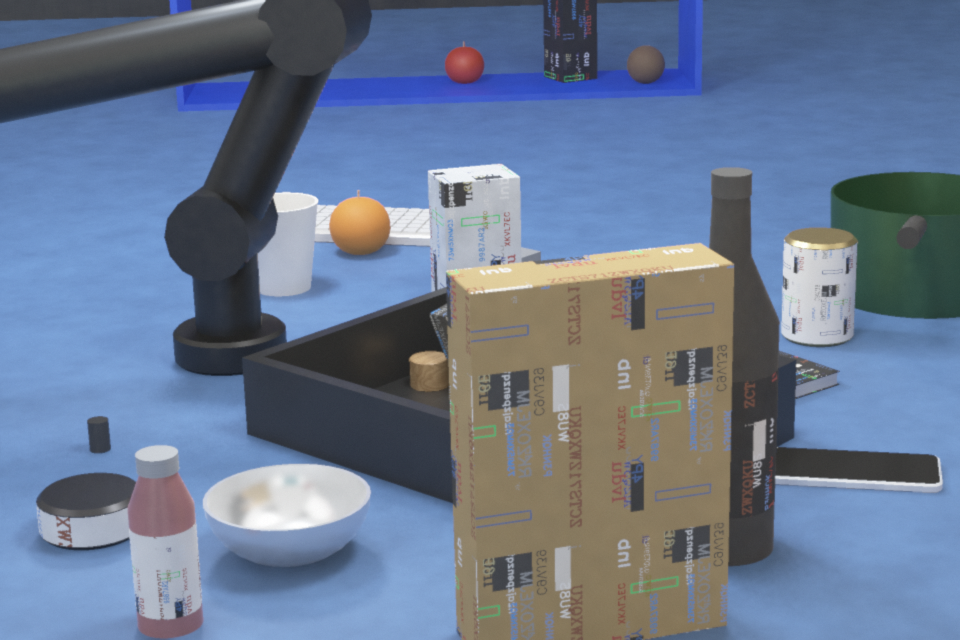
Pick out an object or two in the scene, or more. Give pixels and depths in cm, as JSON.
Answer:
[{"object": "cap", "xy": [99, 434], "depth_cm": 166.1}, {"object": "bowl", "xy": [286, 509], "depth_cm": 150.0}]

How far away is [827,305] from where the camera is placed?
188.1 centimetres

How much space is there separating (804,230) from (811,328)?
0.345ft

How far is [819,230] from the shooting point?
191.6cm

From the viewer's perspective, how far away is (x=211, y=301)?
73.11 inches

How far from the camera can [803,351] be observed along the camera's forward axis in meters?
1.89

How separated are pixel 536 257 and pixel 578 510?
0.84 meters

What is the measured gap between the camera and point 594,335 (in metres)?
1.22

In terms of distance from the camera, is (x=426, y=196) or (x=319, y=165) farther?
(x=319, y=165)

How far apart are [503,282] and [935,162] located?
1.61 metres

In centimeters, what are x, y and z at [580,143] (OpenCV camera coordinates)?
(15.5, -27.2, 284.1)

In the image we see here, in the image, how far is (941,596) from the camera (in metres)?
1.36

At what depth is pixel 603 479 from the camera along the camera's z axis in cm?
125.7

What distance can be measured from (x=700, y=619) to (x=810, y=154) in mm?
1529

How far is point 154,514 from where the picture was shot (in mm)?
1296

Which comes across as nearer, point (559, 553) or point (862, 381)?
point (559, 553)

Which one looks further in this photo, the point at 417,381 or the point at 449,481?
the point at 417,381

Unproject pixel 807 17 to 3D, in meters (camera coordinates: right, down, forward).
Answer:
(0.705, -0.652, 3.972)
